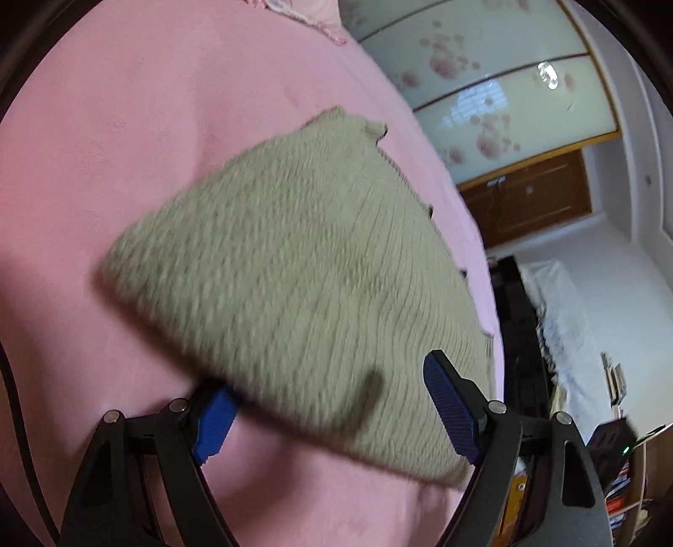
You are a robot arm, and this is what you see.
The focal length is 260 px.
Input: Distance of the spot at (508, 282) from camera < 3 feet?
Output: no
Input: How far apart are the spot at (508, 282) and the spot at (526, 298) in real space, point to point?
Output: The distance separating the spot at (508, 282) and the spot at (526, 298) is roughly 0.8 feet.
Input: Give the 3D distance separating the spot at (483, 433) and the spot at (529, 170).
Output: The distance separating the spot at (483, 433) and the spot at (529, 170) is roughly 8.6 feet.
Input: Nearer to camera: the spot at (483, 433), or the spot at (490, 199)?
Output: Between the spot at (483, 433) and the spot at (490, 199), the lens is nearest to the spot at (483, 433).
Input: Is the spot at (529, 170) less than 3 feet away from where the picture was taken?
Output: no
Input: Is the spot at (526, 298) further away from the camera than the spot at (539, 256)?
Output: no
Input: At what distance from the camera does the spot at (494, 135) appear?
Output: From the look of it, the spot at (494, 135) is 4.6 feet from the camera.
